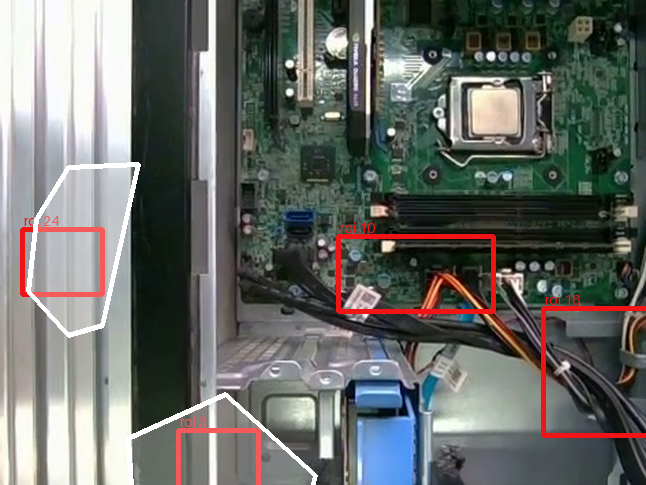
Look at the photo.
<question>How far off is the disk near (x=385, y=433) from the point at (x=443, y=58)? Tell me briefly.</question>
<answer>Roughly 0.242 m.</answer>
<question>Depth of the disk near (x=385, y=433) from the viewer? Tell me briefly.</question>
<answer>About 0.192 m from the camera.</answer>
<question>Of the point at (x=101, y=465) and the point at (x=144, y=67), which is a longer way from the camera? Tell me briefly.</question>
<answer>the point at (x=101, y=465)</answer>
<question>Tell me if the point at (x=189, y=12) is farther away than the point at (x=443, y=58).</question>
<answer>No.</answer>
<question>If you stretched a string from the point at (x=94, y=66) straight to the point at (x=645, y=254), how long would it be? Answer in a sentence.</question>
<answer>My estimate is 0.372 m.</answer>
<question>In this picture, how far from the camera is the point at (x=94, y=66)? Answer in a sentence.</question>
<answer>It's roughly 0.366 m from the lens.</answer>
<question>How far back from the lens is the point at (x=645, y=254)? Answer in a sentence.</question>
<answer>I'd estimate 0.323 m.</answer>
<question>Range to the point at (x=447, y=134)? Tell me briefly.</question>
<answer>Looks like 0.335 m.</answer>
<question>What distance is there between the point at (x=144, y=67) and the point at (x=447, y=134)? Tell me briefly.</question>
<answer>Around 0.203 m, point to point.</answer>
